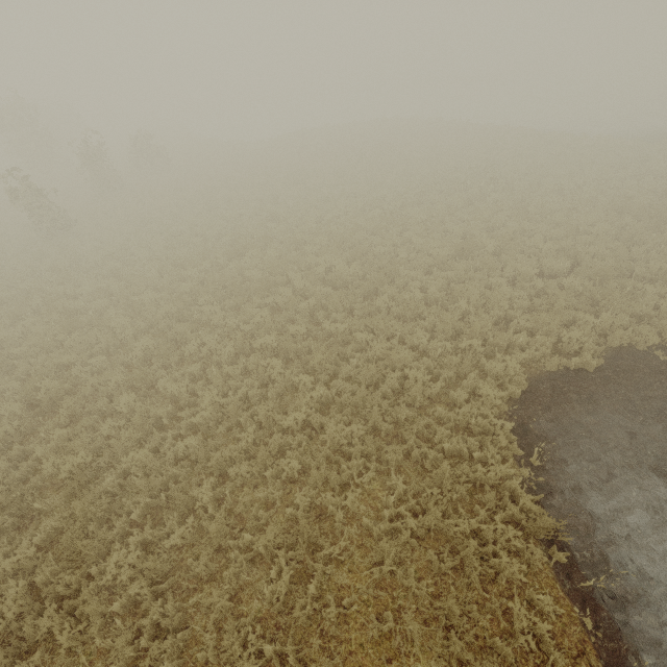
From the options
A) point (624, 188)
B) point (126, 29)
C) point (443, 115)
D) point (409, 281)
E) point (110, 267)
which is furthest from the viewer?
point (126, 29)

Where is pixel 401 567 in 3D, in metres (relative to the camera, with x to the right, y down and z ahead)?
(1.06, 3.65, 5.20)

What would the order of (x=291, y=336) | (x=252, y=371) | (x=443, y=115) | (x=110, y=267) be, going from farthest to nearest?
(x=443, y=115)
(x=110, y=267)
(x=291, y=336)
(x=252, y=371)

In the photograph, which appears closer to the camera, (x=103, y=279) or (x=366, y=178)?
(x=103, y=279)

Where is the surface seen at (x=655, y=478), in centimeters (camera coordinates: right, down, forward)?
(590, 267, 612)

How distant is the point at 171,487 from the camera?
6.66 meters

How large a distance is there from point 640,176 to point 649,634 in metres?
20.7

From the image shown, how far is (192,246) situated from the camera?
610 inches

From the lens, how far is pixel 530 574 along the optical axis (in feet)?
16.9

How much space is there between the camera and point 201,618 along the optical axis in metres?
5.14

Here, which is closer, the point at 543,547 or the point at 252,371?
the point at 543,547

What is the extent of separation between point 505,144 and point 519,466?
23.8 m

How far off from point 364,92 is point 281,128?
34.4m

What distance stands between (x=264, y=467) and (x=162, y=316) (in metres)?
6.62

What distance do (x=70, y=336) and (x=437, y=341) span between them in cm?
1124

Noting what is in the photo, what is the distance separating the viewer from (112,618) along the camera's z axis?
525 cm

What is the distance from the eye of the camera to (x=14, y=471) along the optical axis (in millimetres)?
7242

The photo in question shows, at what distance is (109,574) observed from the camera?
5.21 m

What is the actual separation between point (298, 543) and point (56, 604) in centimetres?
378

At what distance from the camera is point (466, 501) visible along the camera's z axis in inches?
238

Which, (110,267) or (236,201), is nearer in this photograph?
(110,267)

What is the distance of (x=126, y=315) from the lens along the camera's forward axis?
11.7 m
